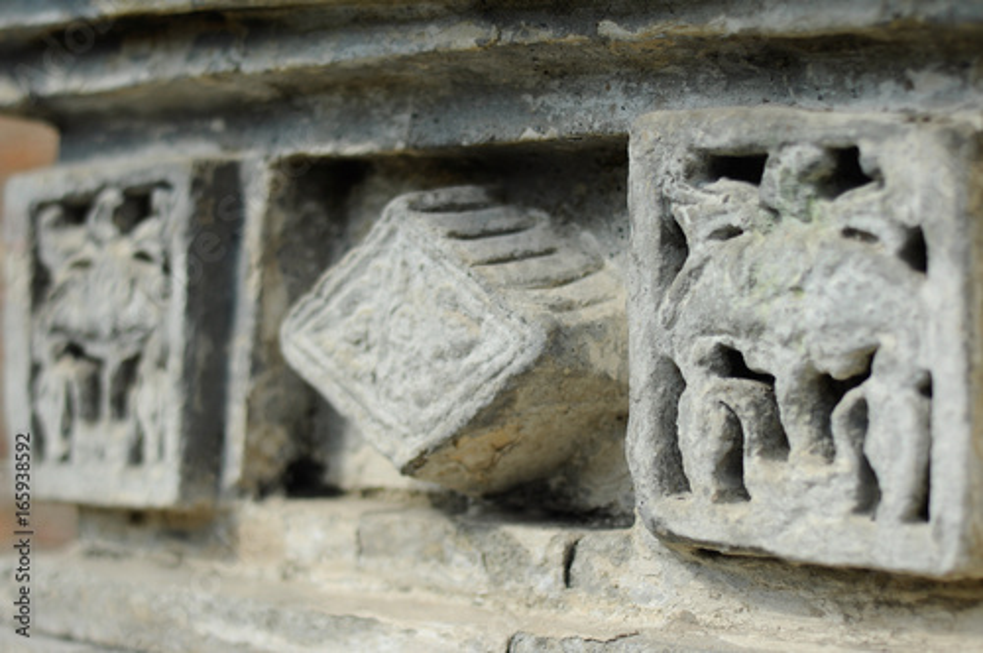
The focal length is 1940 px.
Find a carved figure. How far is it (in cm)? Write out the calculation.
Location: (101, 329)
Opposite edges: (97, 459), (107, 187)
Apparent span = √((107 − 97)² + (459 − 187)²) = 272 px
True span ≈ 19.4 cm
Distance from the camera = focal length × true span / apparent span = 1940 × 19.4 / 272 = 138.4 cm
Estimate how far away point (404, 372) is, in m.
1.22
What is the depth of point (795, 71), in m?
1.11
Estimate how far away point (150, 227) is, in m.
1.38
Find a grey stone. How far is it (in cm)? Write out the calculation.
Location: (466, 341)
Opposite edges: (297, 305), (624, 372)
Apparent span = √((624 − 297)² + (372 − 305)²) = 334 px
True span ≈ 20.8 cm
Distance from the camera = focal length × true span / apparent span = 1940 × 20.8 / 334 = 120.8 cm
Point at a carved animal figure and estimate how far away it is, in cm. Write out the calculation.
Location: (801, 335)
Opposite edges: (773, 154), (852, 508)
Apparent span = √((852 − 773)² + (508 − 154)²) = 363 px
True span ≈ 19.8 cm
Distance from the camera = focal length × true span / apparent span = 1940 × 19.8 / 363 = 105.8 cm
